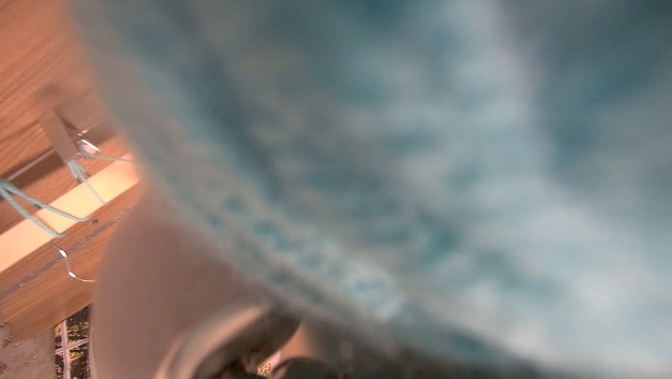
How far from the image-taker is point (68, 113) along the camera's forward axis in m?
0.273

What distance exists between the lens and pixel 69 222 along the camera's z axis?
40.1 centimetres

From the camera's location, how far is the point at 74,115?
10.99 inches

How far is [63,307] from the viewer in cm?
65.9

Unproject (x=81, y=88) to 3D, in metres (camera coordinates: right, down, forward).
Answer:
(-0.287, -0.104, 0.262)

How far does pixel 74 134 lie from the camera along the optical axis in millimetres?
297

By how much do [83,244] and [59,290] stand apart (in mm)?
234

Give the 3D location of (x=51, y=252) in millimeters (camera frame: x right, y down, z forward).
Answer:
(-562, 115, 450)

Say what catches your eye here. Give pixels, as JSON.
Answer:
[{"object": "thin teal strand", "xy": [20, 208]}]

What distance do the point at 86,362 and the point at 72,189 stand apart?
2.566 ft

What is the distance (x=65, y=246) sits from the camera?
1.487ft

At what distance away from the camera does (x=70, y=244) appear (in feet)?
1.498

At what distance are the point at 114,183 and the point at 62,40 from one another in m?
0.232

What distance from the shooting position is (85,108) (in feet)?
0.918
